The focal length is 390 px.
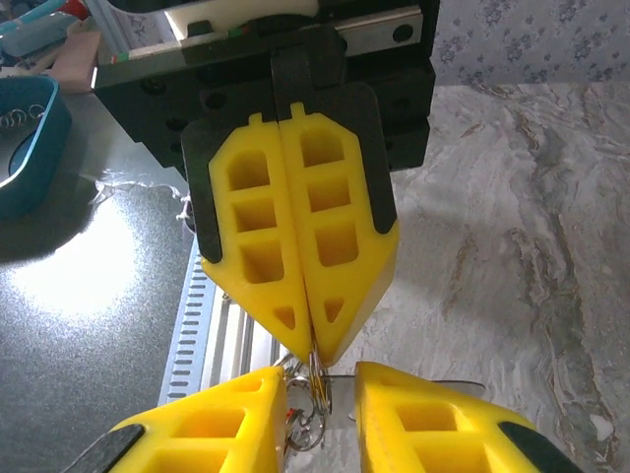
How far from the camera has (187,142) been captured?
0.10 m

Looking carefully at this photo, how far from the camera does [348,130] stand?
0.318 feet

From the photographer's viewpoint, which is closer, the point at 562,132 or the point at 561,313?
the point at 561,313

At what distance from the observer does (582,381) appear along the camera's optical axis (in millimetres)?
373

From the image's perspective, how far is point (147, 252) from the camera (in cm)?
47.9

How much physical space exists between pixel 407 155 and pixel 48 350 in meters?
0.45

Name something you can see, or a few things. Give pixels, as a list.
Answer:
- keyring (313, 378)

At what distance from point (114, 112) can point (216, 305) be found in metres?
0.35

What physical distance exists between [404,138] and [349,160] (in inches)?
2.16

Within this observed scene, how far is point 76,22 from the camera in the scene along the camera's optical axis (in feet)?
2.45

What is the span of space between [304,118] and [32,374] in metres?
0.45

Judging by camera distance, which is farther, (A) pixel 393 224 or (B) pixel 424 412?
(A) pixel 393 224

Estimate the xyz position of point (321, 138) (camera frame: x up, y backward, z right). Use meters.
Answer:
(0.025, -0.099, 0.001)

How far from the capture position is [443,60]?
668mm

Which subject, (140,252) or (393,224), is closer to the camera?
(393,224)

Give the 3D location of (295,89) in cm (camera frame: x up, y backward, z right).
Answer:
(3.8, -9.9, -0.5)

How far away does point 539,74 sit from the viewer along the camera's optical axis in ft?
2.27

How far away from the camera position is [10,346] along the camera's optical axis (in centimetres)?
41.6
